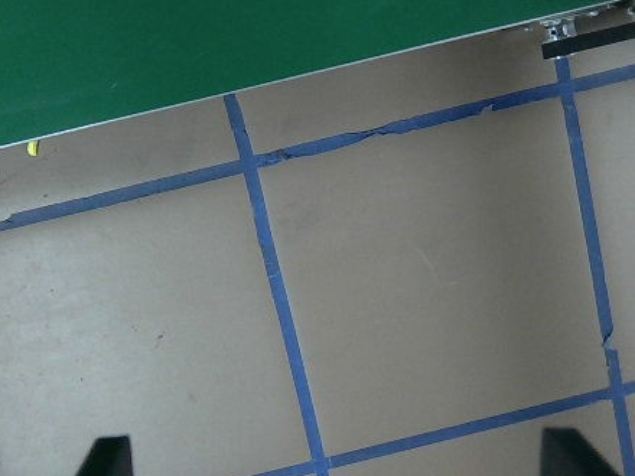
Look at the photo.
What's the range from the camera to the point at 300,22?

401 mm

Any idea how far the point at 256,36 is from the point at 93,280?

220 mm

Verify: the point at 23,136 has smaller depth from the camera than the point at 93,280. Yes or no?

yes

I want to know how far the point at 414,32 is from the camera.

408 mm

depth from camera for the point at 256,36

400 mm

